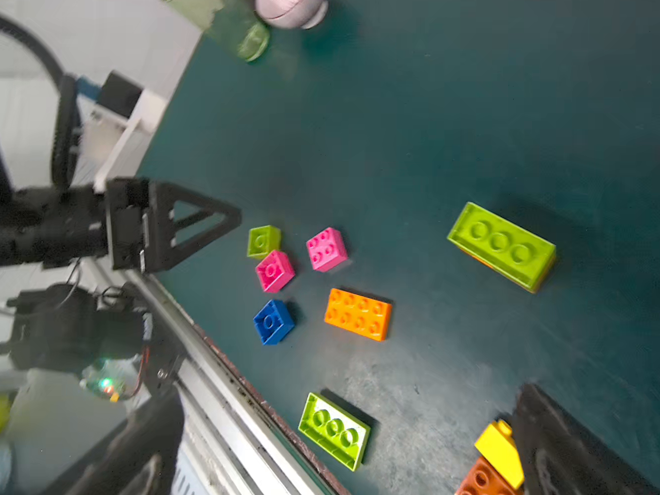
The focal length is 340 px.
Moving the lego at x=493, y=240 the greatest distance sideways to touch a side border, which border, left or right, would it touch? left
With the origin at the blue brick at x=274, y=321 and x increasing to the left in the image, is the lego at x=493, y=240's x coordinate negative or positive? negative
